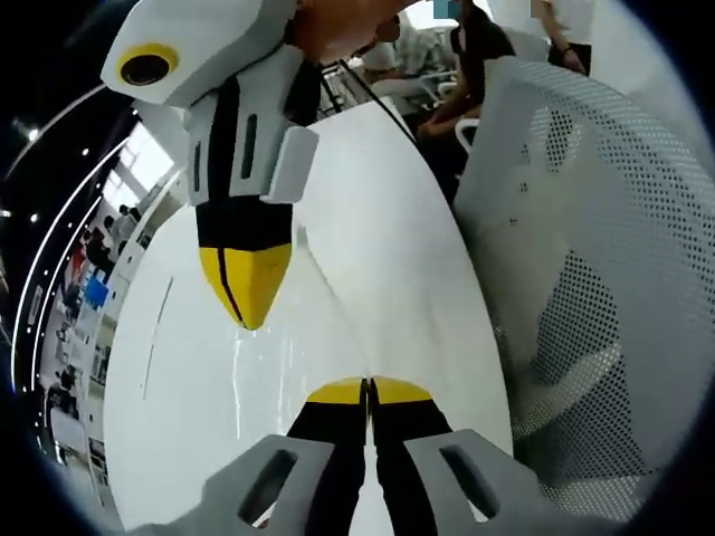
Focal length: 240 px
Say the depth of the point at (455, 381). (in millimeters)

The camera is 157 mm from the point at (455, 381).

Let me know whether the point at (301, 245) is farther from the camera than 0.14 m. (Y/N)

Y

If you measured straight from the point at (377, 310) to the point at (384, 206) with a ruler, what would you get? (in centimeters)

It's about 16.3 cm.

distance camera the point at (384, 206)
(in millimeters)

The camera is 321 mm from the point at (384, 206).

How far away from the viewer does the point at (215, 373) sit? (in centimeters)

Somewhere near 24.1 cm.

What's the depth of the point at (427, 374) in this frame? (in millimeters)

Somewhere near 168 mm.

